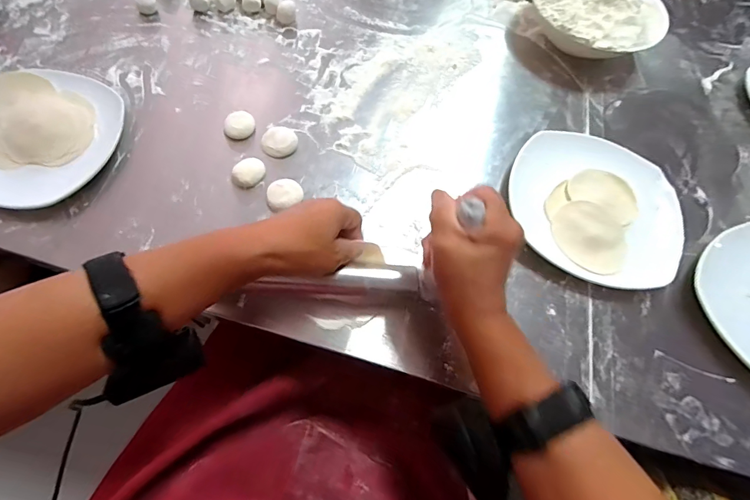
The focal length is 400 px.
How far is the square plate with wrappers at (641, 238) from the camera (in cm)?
44.8
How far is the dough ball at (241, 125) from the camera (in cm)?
48.8
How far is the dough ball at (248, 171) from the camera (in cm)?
45.9
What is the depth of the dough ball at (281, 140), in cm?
47.9
